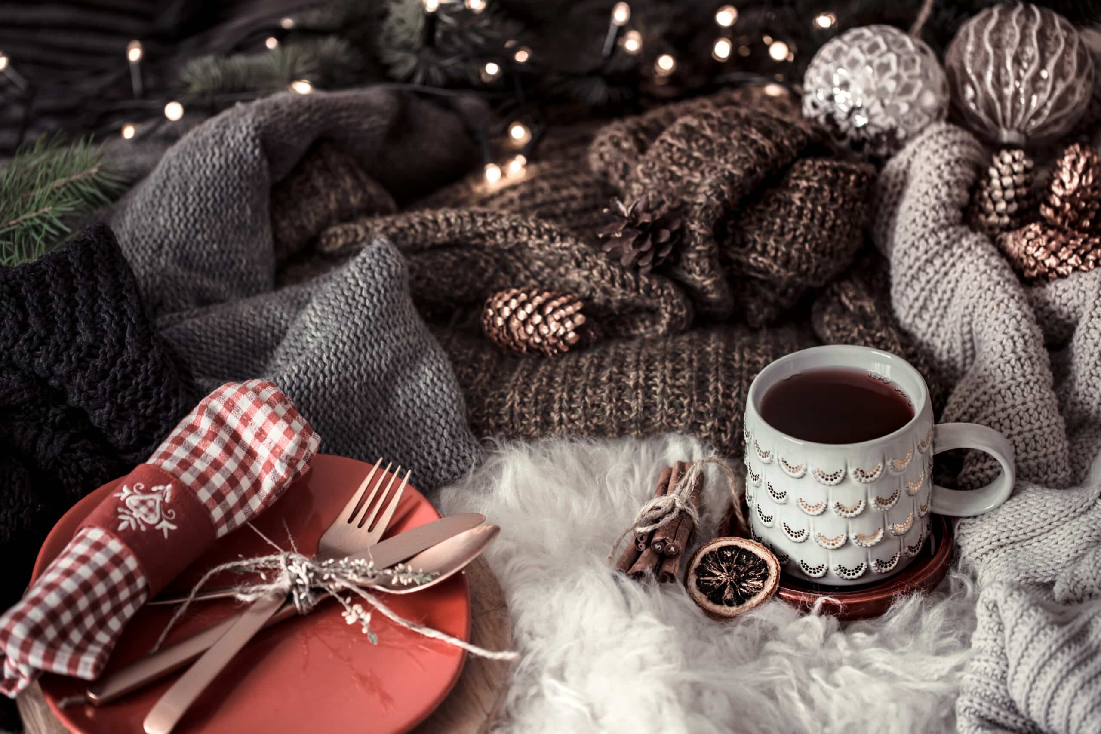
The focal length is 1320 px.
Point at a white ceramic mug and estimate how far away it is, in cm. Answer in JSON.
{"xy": [856, 480], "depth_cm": 56.8}
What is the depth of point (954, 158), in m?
0.716
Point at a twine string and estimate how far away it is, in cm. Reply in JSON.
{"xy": [321, 585], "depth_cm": 56.3}
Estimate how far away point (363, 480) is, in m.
0.621
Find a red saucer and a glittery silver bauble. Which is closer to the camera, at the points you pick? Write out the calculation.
Red saucer: at (883, 590), depth ≈ 60.0 cm
Glittery silver bauble: at (874, 88), depth ≈ 74.0 cm
Comparison: 60.0 < 74.0
Closer to the camera: red saucer
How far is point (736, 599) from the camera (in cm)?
60.2
